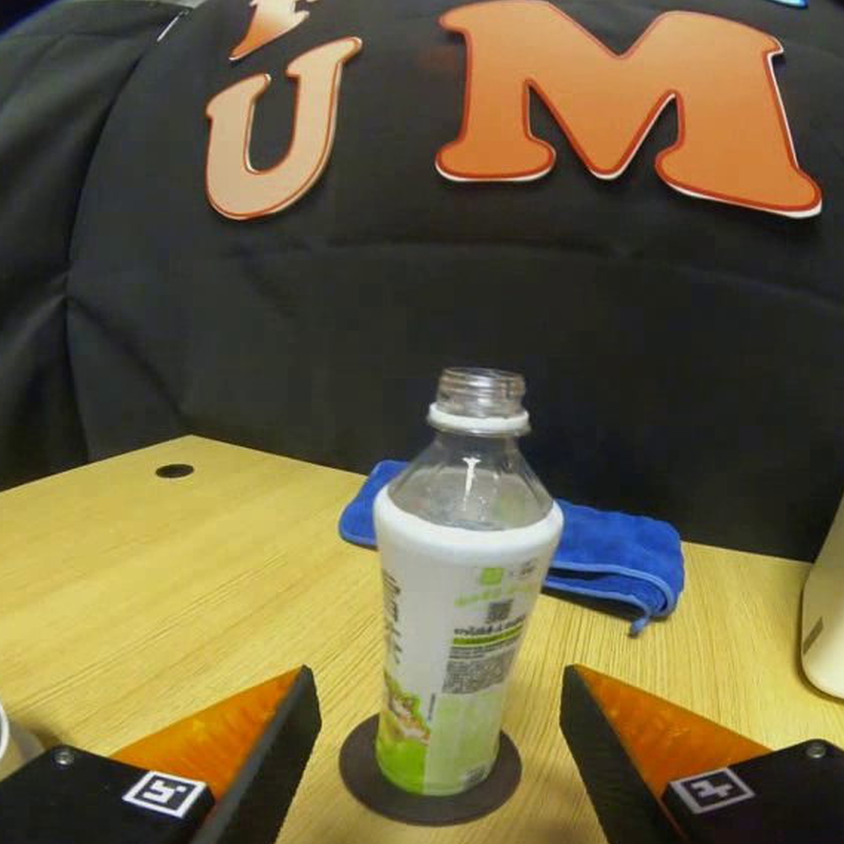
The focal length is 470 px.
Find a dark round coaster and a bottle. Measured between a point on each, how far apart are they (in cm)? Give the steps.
Dark round coaster: pixel (407, 807), depth ≈ 16.0 cm
Bottle: pixel (466, 515), depth ≈ 11.5 cm
Gap in the image plane ≈ 15.7 cm
Depth gap = 16.0 - 11.5 = 4.5 cm
Total distance = √(gap in the image plane² + depth gap²) = √(15.7² + 4.5²) = 16.3 cm
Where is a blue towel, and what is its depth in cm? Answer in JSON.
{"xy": [617, 552], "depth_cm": 33.4}
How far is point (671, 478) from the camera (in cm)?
39.8
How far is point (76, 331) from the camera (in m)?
0.61
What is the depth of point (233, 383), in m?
0.57
